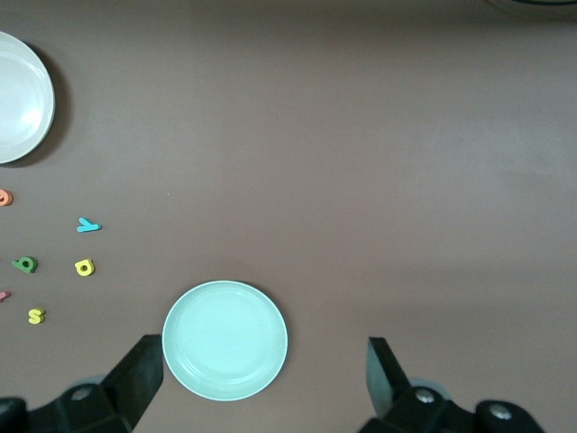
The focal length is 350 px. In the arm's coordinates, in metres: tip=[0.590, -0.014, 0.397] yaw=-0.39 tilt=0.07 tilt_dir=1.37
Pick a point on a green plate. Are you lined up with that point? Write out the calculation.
Green plate: at (224, 340)
Spot straight below the gripper: (285, 242)
Error right in the picture ≈ -0.102 m
Error up in the picture ≈ -0.160 m
Picture right, in the arm's axes = (cos(yaw), sin(yaw)) = (cos(-0.39), sin(-0.39)) = (0.925, -0.380)
Picture up, in the arm's axes = (-sin(yaw), cos(yaw)) = (0.380, 0.925)
Move = error right × picture right + error up × picture up = -0.102 × (0.925, -0.380) + (-0.160) × (0.380, 0.925) = (-0.155, -0.109) m
Goal = tip + move = (0.590, -0.014) + (-0.155, -0.109) = (0.435, -0.123) m
Length of the move = √((-0.155)² + (-0.109)²) = 0.189 m
Lined up (within 0.02 m)? 0.189 ≥ 0.02, so no
